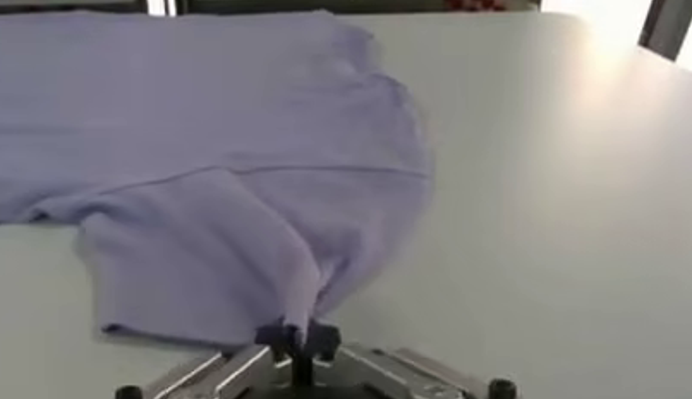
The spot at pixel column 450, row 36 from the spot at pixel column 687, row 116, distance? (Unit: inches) Around 8.9 in, point to point.
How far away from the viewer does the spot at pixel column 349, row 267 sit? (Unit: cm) 27.5 cm, roughly.
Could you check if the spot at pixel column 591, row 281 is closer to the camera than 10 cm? Nope.
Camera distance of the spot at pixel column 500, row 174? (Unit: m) The depth is 0.364 m.
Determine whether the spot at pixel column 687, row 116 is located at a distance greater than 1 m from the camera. Nope.
